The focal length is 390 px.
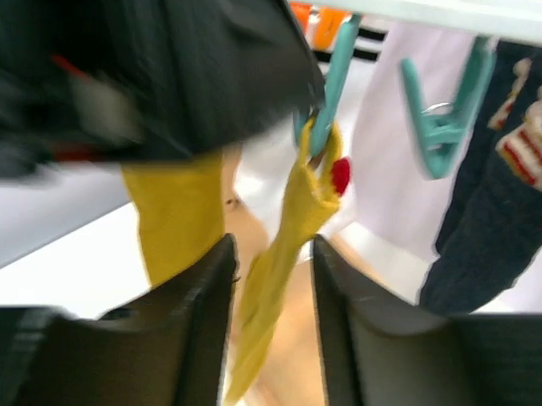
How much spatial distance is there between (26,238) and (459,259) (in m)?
0.58

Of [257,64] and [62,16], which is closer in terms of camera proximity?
[62,16]

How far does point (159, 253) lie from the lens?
1.130 ft

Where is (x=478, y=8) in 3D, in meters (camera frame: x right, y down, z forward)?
(0.072, -0.067, 0.130)

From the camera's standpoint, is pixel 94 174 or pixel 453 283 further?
pixel 94 174

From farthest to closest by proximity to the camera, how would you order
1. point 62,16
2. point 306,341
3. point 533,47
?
1. point 306,341
2. point 533,47
3. point 62,16

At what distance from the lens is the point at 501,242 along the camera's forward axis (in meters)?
0.29

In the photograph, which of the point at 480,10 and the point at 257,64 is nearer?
the point at 257,64

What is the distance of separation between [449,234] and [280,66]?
12.38 inches

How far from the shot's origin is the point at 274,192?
14.77 inches

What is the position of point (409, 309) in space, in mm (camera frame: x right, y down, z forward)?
(28, 22, 79)

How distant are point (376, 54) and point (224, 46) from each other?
32.4 cm

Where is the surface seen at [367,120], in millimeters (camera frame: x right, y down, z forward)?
(159, -135, 633)

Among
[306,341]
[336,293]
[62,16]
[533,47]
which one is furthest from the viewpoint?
[306,341]

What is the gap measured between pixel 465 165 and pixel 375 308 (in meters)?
0.32

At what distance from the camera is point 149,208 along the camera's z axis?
0.32 meters

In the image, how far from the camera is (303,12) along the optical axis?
268 millimetres

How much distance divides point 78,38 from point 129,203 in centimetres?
62.7

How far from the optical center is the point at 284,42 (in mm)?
109

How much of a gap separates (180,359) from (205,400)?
0.03m

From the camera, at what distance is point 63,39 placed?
0.234 ft

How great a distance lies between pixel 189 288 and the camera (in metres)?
0.09

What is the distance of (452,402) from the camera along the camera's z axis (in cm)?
4.0
